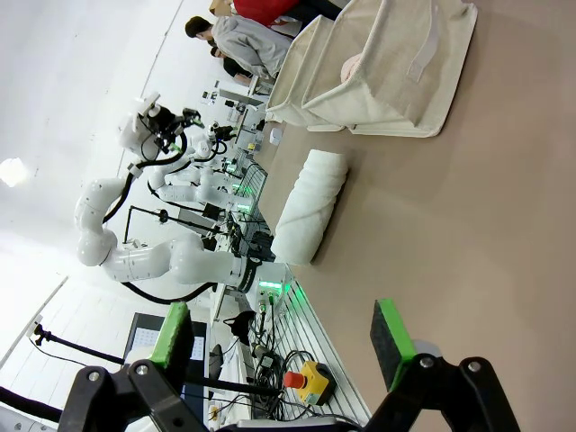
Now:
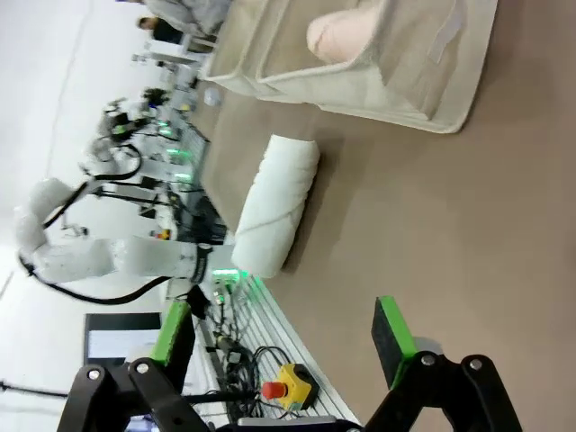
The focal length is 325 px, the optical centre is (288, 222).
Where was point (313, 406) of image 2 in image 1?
[328, 402]
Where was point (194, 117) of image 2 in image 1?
[259, 155]
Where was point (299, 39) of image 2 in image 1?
[336, 75]
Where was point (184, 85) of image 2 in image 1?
[251, 127]
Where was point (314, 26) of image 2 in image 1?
[346, 64]
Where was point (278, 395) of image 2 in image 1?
[297, 385]
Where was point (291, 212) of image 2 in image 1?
[320, 210]
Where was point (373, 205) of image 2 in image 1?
[380, 199]
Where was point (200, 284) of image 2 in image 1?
[246, 294]
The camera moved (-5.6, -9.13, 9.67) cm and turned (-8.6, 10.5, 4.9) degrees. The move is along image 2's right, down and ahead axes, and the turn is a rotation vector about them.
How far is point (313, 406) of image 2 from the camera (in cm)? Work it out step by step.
In image 1: (328, 402)
Lens distortion: too large to triangulate
Depth ≈ 61.5 cm
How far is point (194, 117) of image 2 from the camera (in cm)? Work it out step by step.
In image 1: (259, 155)
Lens distortion: too large to triangulate
Depth ≈ 242.7 cm
